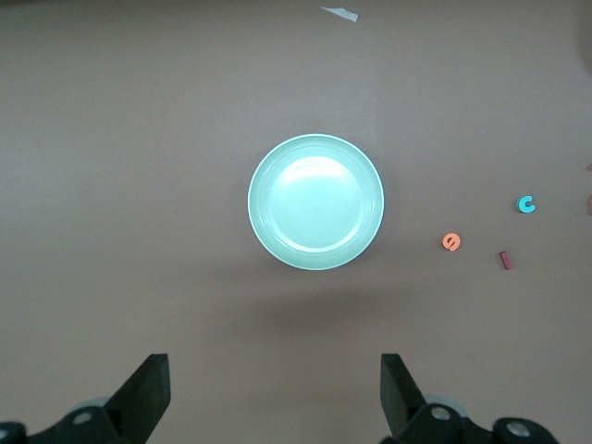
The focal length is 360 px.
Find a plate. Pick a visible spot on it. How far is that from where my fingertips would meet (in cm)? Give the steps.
Where the fingertips would meet: at (276, 361), depth ≈ 16.4 cm
Plate: at (315, 199), depth ≈ 53.9 cm
Ahead = object depth − fingertip depth = 53.9 − 16.4 = 37.5 cm
Right of the fingertips ≈ 3.6 cm
Down from the fingertips ≈ -10.2 cm
Total distance = √(ahead² + right² + down²) = √(37.5² + 3.6² + (-10.2)²) = 39.0 cm
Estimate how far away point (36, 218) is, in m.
0.56
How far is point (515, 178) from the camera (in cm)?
52.9
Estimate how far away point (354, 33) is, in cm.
51.7
